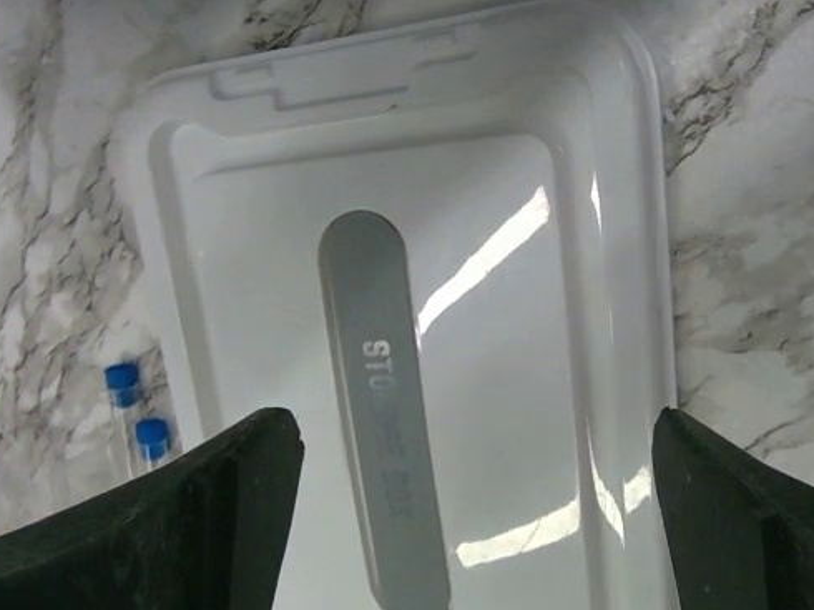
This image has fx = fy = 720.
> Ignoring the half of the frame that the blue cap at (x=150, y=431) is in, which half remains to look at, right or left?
Right.
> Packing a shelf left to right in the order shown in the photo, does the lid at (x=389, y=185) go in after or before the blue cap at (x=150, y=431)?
After.
